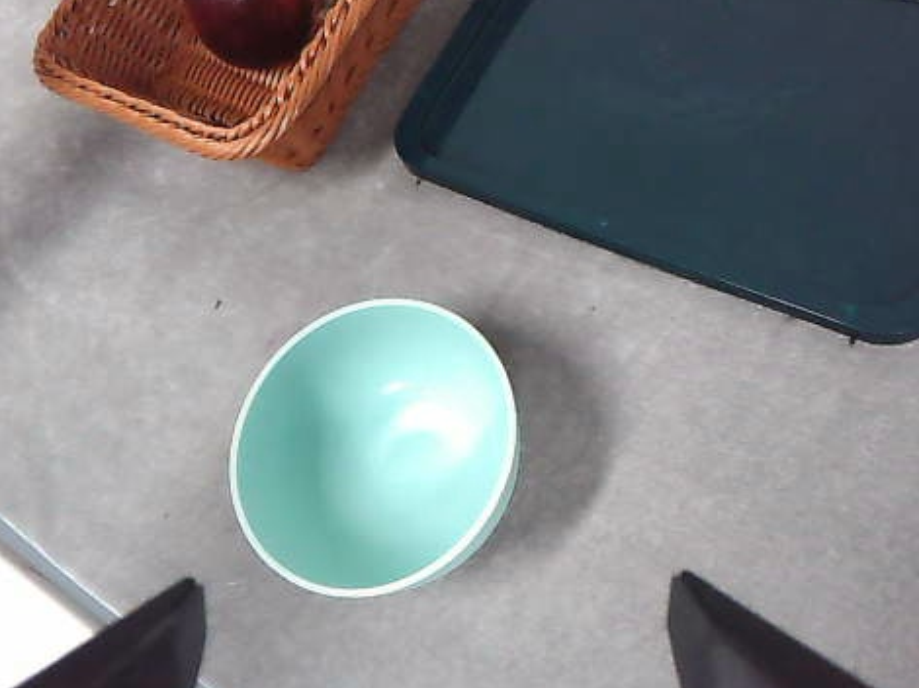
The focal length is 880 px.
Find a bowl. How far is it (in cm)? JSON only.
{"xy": [374, 448], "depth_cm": 39.7}
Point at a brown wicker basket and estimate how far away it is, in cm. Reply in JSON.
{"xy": [118, 51], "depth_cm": 51.4}
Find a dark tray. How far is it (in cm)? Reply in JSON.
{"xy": [800, 131], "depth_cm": 37.6}
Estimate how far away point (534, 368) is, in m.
0.39
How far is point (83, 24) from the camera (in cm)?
49.9
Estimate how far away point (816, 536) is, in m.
0.32
